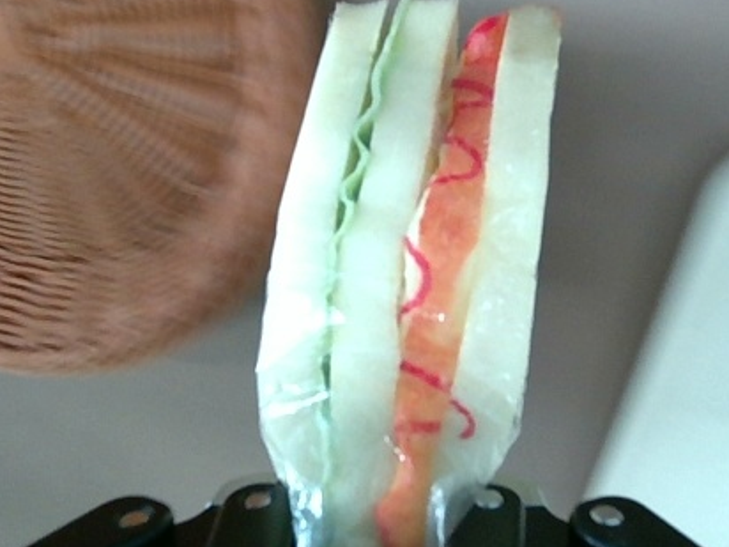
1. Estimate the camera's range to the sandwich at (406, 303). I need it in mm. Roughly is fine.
113 millimetres
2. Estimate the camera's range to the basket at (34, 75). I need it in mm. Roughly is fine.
310 millimetres
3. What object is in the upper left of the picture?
A brown woven basket
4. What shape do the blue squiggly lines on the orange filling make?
The squiggly lines are red, not blue
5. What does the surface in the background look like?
It is a plain, smooth grey surface.
